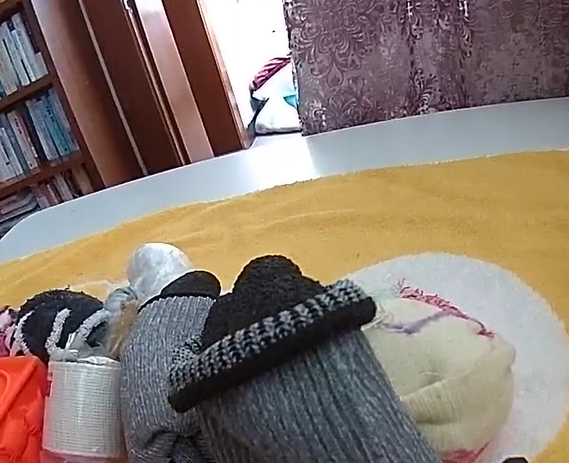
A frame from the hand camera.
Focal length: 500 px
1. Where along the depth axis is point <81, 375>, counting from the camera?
17.9 cm
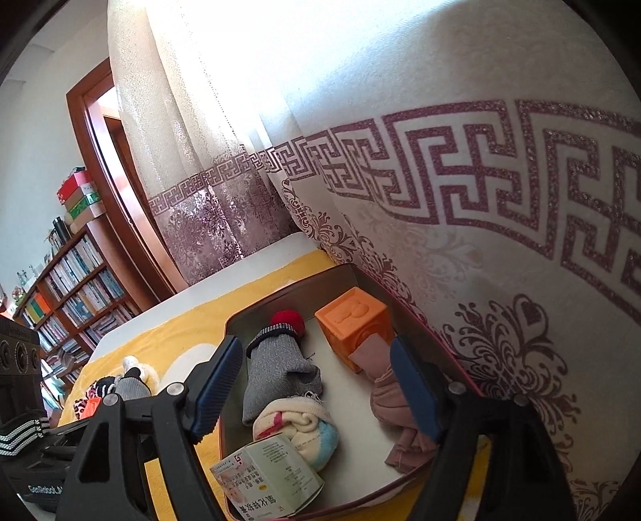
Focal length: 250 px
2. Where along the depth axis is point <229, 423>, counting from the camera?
17.3 cm
